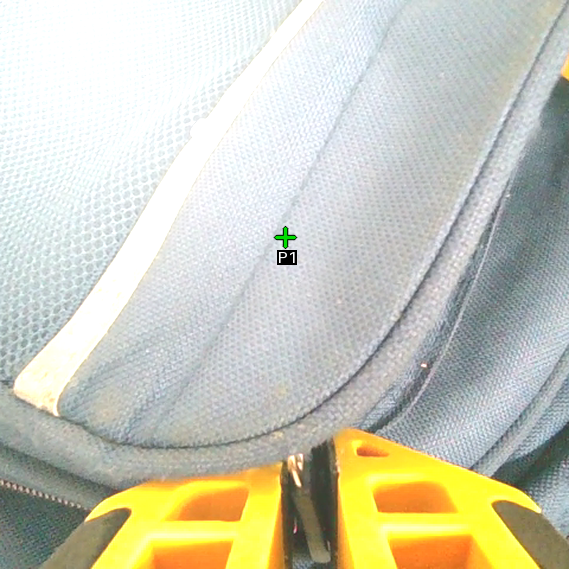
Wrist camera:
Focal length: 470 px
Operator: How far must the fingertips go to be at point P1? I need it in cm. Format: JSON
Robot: {"result_cm": 4}
